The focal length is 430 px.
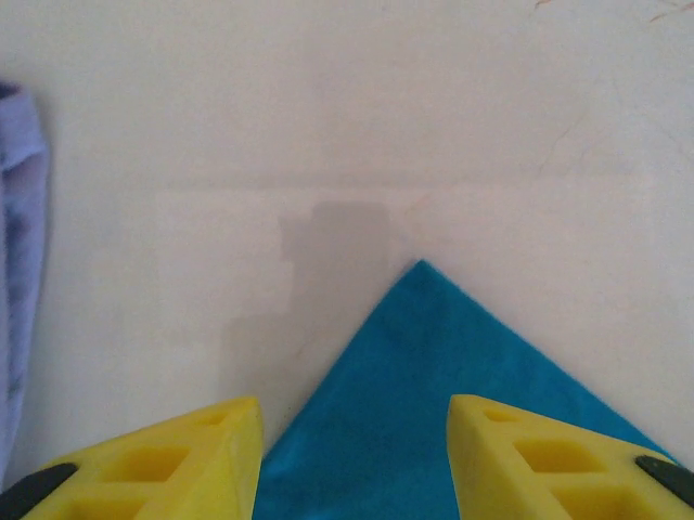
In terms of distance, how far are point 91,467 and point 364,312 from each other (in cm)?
7.0

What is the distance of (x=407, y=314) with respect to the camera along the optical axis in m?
0.12

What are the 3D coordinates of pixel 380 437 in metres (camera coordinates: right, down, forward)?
(0.009, 0.049, 0.117)

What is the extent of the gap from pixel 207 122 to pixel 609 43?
112 mm

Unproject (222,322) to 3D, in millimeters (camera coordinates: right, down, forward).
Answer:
(-34, 17, 115)

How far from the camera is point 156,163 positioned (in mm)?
112

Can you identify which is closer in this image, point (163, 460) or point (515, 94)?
point (163, 460)

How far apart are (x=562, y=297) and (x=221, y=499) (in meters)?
0.10

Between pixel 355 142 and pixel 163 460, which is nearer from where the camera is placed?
pixel 163 460

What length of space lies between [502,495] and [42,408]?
0.11 metres

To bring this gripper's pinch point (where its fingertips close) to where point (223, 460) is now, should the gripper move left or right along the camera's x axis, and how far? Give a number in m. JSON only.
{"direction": "left", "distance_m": 0.022}

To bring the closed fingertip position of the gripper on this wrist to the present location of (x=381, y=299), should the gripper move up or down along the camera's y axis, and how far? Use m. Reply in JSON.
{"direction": "up", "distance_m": 0.024}

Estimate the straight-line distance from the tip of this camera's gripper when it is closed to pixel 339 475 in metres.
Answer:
0.03

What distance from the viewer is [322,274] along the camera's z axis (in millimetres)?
115

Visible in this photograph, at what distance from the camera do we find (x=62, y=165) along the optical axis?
111 millimetres

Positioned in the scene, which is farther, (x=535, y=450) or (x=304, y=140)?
(x=304, y=140)

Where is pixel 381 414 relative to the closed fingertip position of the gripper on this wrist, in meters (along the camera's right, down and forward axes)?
(0.008, 0.008, 0.024)

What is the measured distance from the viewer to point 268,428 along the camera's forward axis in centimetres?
11.6

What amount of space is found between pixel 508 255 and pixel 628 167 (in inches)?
1.65

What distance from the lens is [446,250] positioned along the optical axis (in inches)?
4.58

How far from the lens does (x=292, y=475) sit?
11.6 cm

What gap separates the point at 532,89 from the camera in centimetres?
11.5

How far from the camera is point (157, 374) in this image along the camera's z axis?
0.12 meters

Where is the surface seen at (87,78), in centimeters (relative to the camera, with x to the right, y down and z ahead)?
(-6.8, -4.8, 11.1)
